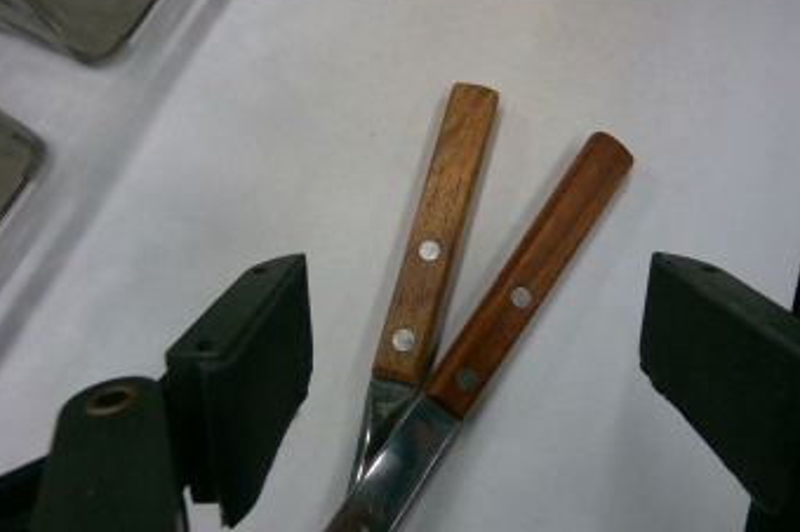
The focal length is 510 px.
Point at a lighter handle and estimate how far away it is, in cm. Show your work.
Pixel: (436, 234)
Edge pixels: (413, 227), (460, 240)
Span in the image = √((460 − 413)² + (240 − 227)²) = 49 px
True span ≈ 1.4 cm
Depth = focal length × true span ÷ span in the image = 510 × 1.4 ÷ 49 = 14.6 cm
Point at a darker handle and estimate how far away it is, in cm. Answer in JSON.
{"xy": [530, 278], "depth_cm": 14.5}
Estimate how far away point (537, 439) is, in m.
0.14
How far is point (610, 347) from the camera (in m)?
0.15
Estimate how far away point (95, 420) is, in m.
0.06
